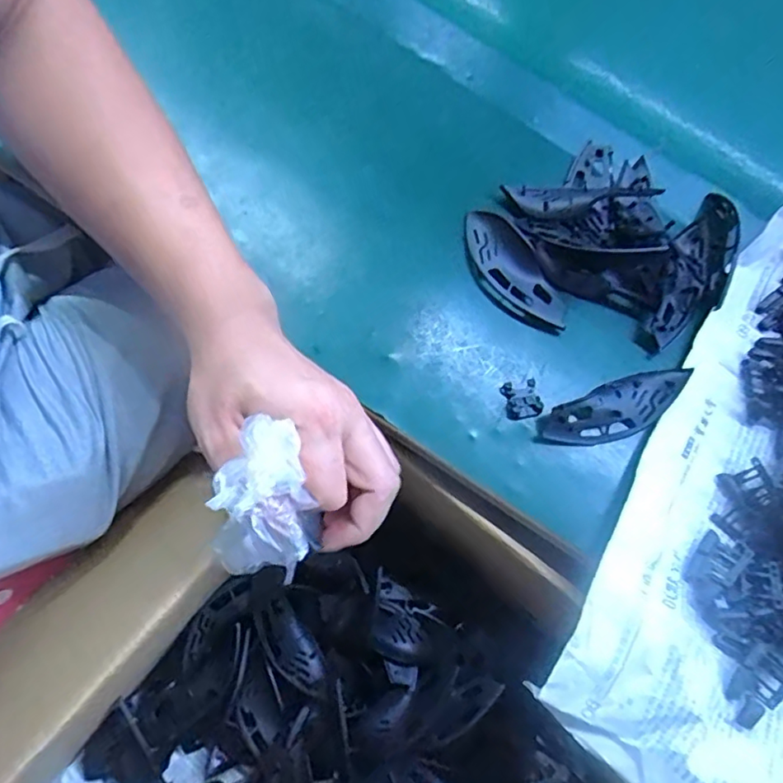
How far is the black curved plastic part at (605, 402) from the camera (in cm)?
37.5
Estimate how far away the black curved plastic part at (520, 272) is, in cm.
39.4
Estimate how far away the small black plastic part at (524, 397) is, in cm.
37.3
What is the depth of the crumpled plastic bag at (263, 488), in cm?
28.4
